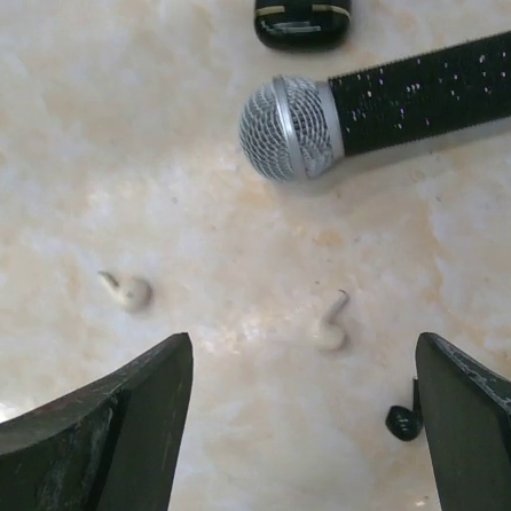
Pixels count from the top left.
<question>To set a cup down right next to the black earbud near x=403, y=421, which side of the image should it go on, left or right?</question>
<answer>Right.</answer>
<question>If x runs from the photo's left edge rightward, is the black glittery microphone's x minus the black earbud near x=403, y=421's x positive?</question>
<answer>No.</answer>
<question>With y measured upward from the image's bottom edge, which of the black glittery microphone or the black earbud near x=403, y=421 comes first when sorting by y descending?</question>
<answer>The black glittery microphone.</answer>
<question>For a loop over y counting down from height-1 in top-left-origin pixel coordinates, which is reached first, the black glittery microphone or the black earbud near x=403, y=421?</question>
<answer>The black earbud.</answer>
